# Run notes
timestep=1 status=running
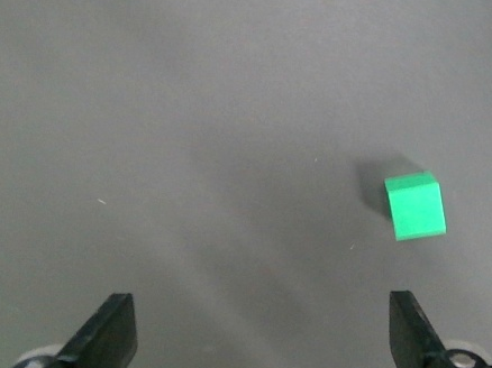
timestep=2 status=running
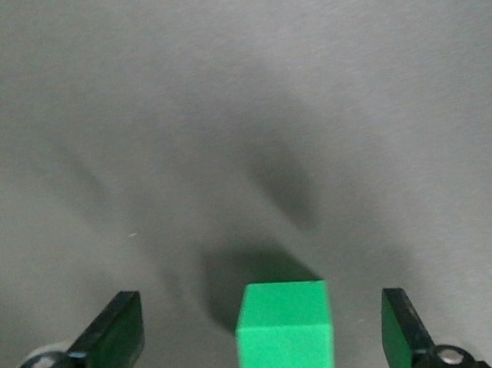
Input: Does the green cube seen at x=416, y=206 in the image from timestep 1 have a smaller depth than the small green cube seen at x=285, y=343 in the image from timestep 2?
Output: no
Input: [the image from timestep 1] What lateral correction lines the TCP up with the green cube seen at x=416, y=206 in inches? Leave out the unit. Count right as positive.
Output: 3.8
